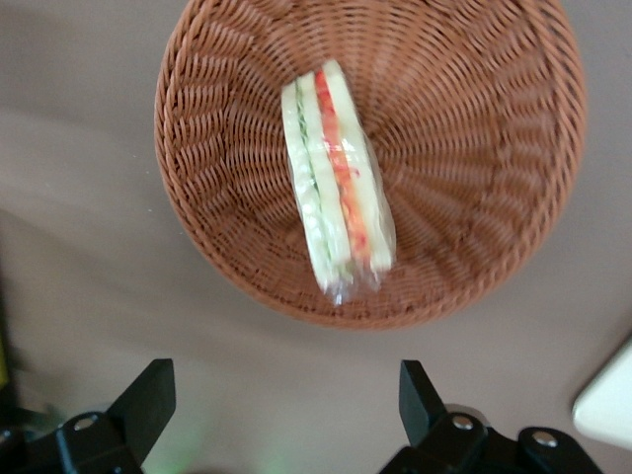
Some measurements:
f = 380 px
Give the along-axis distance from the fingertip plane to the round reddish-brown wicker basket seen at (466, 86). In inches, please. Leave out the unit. 5.4
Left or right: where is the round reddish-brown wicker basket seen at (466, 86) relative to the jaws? right
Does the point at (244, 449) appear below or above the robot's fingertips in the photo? below
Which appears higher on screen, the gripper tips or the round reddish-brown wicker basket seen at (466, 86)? the round reddish-brown wicker basket seen at (466, 86)
